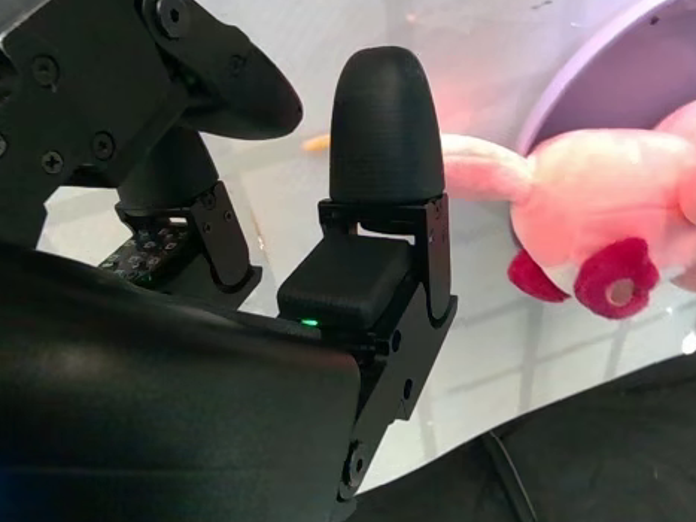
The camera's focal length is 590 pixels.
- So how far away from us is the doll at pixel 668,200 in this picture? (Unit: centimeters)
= 24.3
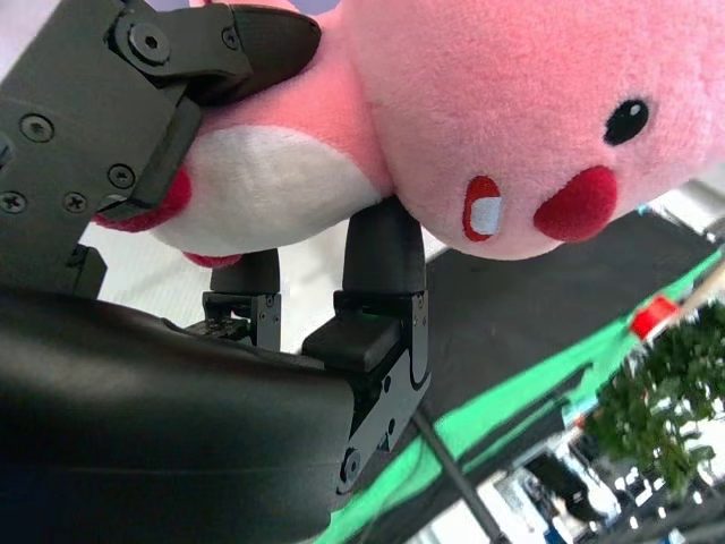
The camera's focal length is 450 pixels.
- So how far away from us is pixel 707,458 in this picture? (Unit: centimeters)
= 309.6
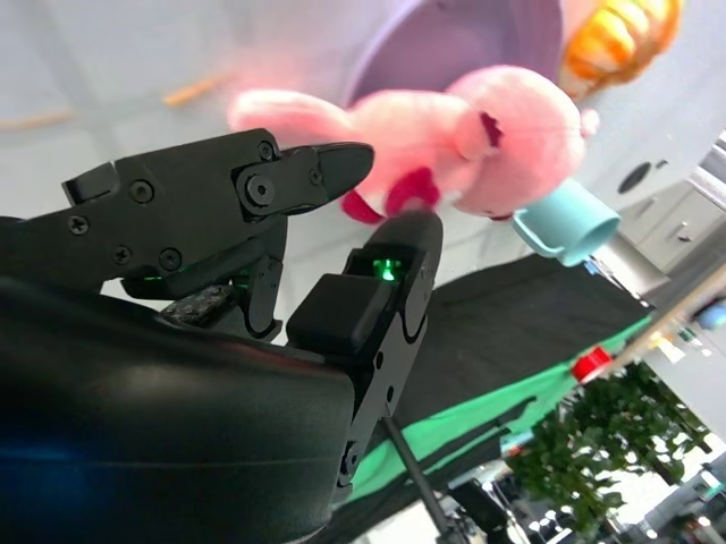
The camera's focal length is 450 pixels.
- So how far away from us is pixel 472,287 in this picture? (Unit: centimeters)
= 98.9
